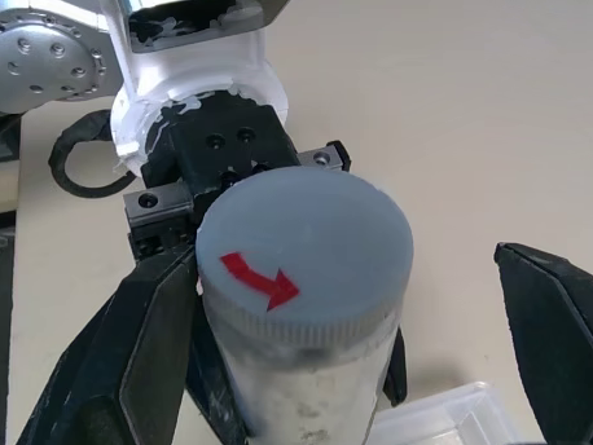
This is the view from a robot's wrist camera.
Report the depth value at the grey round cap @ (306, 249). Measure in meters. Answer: 0.11 meters.
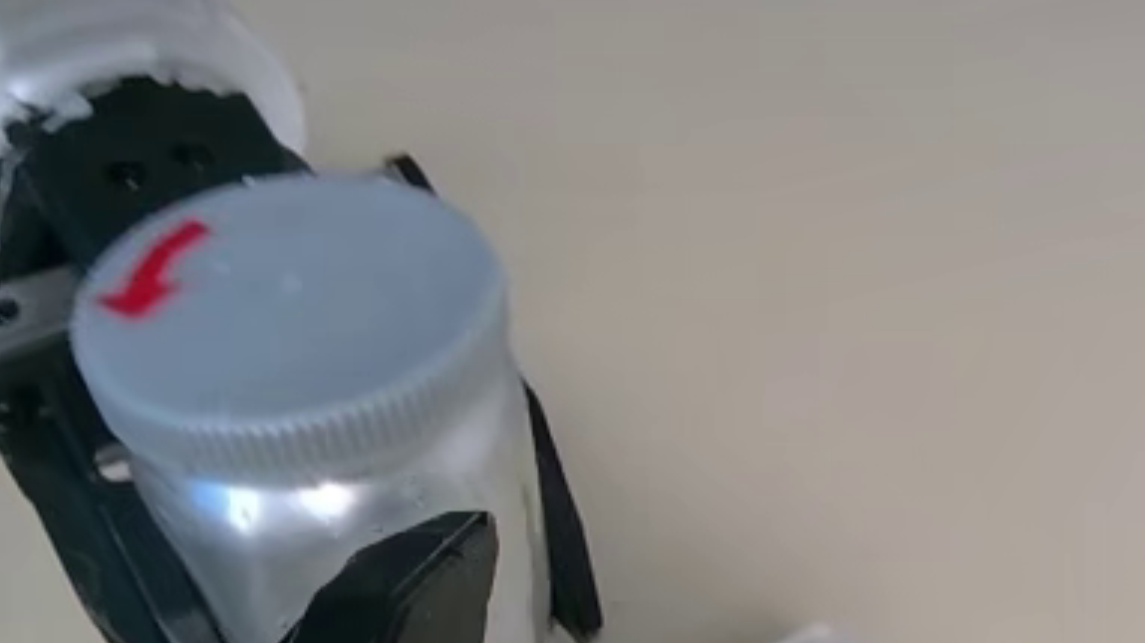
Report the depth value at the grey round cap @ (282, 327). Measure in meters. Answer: 0.14 meters.
